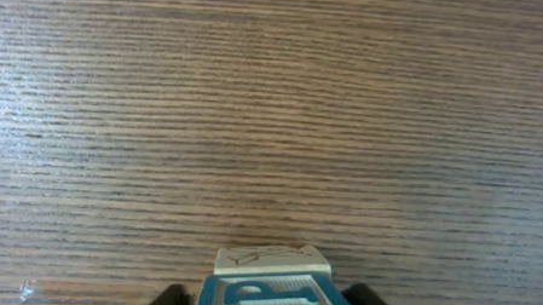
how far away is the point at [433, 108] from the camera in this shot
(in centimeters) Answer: That's 13.4 centimeters.
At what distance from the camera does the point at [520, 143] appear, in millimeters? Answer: About 136 millimeters.
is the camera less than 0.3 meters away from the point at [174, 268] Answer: yes
